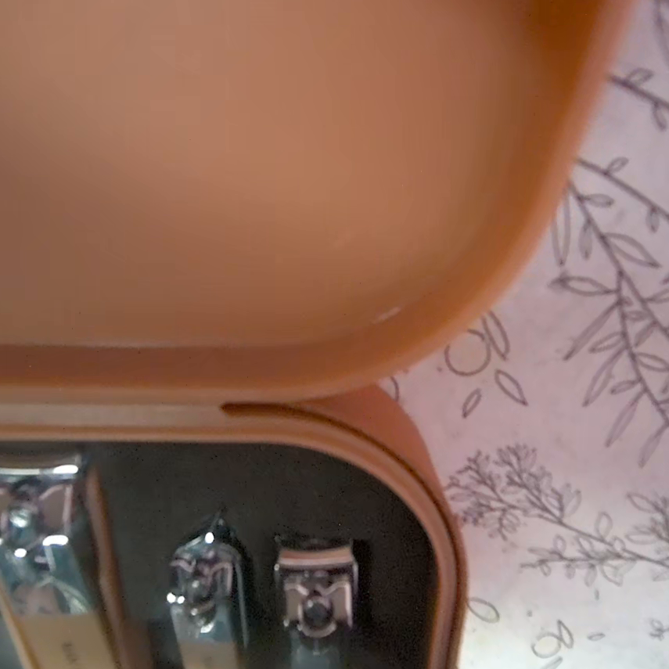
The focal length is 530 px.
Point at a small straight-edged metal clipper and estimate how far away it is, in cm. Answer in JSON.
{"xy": [208, 566], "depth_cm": 8.4}
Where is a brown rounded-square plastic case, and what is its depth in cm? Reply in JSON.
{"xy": [30, 171], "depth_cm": 7.1}
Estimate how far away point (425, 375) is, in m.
0.09
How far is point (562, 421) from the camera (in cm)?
8.9
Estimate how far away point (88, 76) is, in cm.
6.7
